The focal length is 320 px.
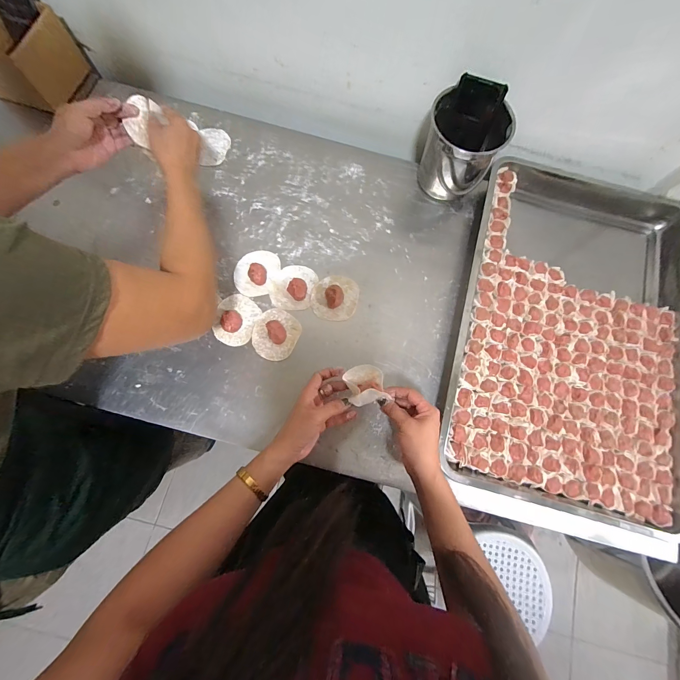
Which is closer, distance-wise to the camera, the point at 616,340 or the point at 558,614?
the point at 616,340

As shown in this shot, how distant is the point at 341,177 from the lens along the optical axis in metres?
0.622

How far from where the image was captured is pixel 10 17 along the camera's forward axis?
0.580 meters

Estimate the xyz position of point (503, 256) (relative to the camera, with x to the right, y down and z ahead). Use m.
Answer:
(0.292, -0.149, 0.563)

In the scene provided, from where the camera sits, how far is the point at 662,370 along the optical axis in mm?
527

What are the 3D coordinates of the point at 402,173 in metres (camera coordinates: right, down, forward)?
(0.127, -0.339, 0.644)

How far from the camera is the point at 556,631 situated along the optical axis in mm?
1162

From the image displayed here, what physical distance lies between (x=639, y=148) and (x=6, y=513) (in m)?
1.052

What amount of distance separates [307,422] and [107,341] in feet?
0.761

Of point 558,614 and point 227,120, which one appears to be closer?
point 227,120

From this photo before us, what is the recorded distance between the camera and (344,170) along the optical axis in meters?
0.625

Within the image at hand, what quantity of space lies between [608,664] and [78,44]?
91.26 inches

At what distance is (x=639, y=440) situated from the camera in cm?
49.7

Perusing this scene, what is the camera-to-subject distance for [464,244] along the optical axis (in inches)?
23.97

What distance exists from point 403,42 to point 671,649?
2.015 meters

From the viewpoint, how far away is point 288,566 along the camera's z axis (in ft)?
1.035

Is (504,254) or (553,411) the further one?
(504,254)

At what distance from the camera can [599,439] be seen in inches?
19.54

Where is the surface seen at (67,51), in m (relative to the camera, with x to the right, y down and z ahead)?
(-0.518, -0.548, 0.614)

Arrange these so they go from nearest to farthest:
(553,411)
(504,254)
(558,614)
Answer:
(553,411)
(504,254)
(558,614)

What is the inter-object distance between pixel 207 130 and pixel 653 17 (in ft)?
2.369

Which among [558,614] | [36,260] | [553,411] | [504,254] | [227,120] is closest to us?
[36,260]

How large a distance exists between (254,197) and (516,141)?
1.647ft
